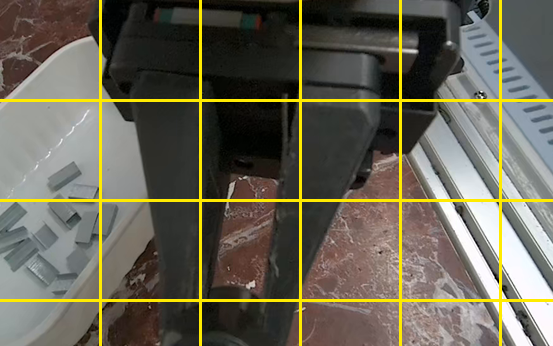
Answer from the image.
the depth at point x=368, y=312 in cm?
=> 30.2 cm
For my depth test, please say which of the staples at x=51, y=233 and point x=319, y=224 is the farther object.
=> The staples at x=51, y=233
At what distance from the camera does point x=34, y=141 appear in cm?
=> 35.6 cm
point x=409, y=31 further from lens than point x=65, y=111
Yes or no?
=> No
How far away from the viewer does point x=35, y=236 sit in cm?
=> 32.6 cm
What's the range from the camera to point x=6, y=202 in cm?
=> 34.1 cm
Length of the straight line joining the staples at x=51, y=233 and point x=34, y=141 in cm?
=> 8.5 cm
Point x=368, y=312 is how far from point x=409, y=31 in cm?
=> 22.2 cm
